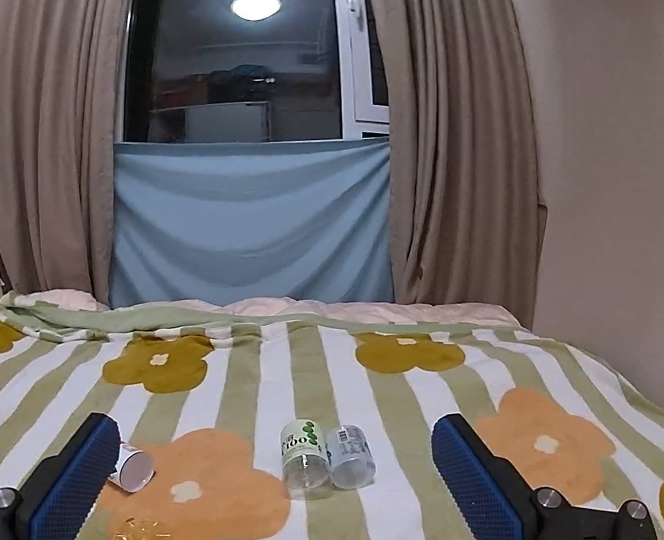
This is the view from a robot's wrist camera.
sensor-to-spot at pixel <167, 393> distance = 615 mm
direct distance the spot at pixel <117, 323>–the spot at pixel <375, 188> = 982 mm
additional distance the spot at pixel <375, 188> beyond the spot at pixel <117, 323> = 523 mm
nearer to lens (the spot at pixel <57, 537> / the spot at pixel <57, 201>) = The spot at pixel <57, 537>
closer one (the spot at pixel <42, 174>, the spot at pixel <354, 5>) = The spot at pixel <42, 174>
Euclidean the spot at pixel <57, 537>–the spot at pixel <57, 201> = 1243 mm
